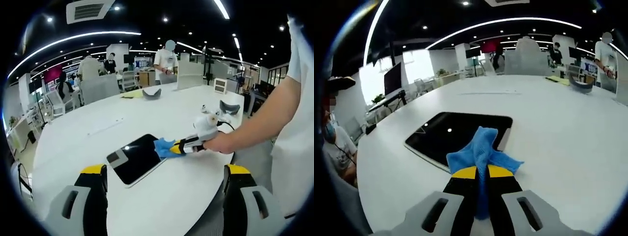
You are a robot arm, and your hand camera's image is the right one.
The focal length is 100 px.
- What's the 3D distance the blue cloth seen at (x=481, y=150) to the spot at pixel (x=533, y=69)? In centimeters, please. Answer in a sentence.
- The real-world distance between the blue cloth seen at (x=481, y=150) and the spot at pixel (x=533, y=69) is approximately 102.4 cm.
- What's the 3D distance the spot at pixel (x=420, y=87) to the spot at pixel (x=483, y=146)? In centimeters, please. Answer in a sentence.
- The real-world distance between the spot at pixel (x=420, y=87) and the spot at pixel (x=483, y=146) is approximately 426.1 cm.
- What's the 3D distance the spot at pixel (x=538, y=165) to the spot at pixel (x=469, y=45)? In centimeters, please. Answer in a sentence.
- The real-world distance between the spot at pixel (x=538, y=165) and the spot at pixel (x=469, y=45) is approximately 694.0 cm.
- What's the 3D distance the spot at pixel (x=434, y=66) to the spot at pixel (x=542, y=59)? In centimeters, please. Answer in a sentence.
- The real-world distance between the spot at pixel (x=434, y=66) and the spot at pixel (x=542, y=59) is approximately 551.8 cm.
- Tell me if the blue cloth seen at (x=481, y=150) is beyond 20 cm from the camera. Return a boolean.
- false
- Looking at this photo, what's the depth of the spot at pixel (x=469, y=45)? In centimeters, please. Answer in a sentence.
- In this image, the depth of the spot at pixel (x=469, y=45) is roughly 516.2 cm.
